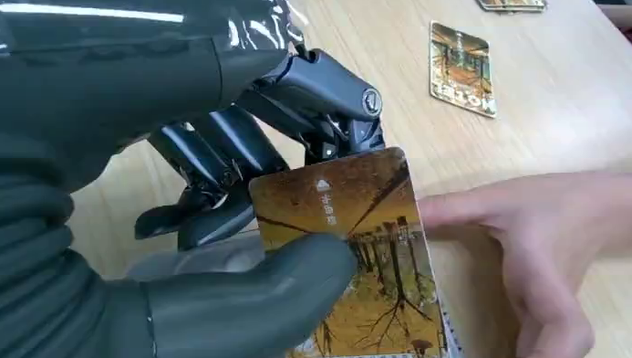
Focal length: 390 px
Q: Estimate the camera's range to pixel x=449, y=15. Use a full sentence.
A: In camera coordinates, pixel x=449, y=15 has a depth of 12.7 in.
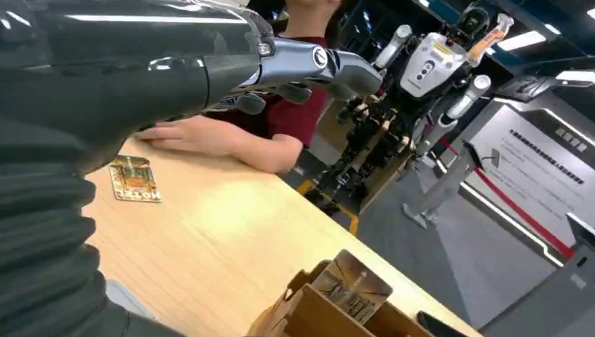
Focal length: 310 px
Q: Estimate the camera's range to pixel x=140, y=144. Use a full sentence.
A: In camera coordinates, pixel x=140, y=144 has a depth of 18.4 in.
